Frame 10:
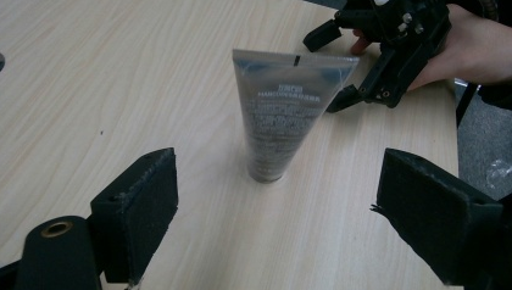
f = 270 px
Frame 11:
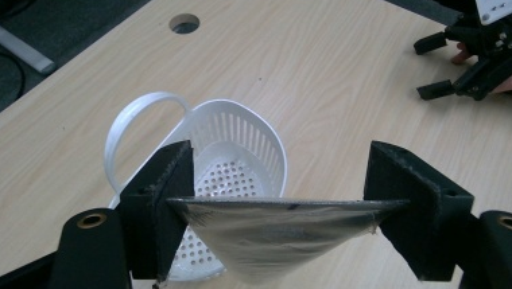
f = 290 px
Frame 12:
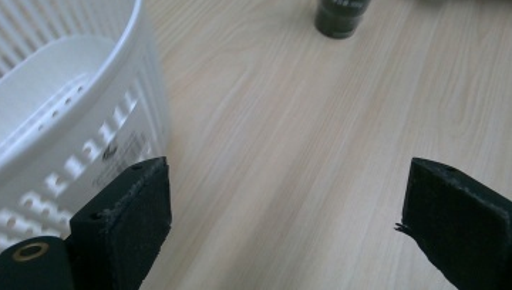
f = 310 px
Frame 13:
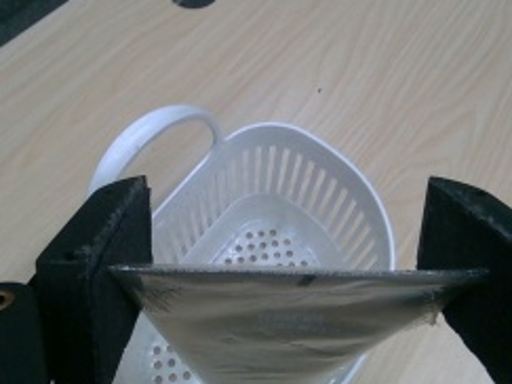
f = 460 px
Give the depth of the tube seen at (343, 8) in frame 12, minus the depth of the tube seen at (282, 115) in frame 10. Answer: 80 mm
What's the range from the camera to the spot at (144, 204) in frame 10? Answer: 70 mm
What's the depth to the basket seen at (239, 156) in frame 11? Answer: 352 mm
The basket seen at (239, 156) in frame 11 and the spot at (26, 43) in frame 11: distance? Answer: 1536 mm
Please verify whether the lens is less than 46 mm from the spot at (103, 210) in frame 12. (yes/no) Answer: no
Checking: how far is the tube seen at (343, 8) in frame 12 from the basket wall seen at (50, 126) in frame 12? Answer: 219 mm
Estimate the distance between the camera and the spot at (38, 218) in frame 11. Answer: 322 mm
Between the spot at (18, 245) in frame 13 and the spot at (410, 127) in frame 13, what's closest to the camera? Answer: the spot at (18, 245) in frame 13
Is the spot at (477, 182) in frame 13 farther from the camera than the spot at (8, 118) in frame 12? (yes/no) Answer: yes
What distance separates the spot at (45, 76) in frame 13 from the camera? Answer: 392 mm
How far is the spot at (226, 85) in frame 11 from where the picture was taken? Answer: 417 mm
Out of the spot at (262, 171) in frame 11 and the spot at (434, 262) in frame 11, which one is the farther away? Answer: the spot at (262, 171) in frame 11
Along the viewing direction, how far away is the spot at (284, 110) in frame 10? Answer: 155 mm
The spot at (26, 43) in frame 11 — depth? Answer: 1352 mm
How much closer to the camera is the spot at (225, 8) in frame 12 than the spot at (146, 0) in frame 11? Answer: 1228 mm
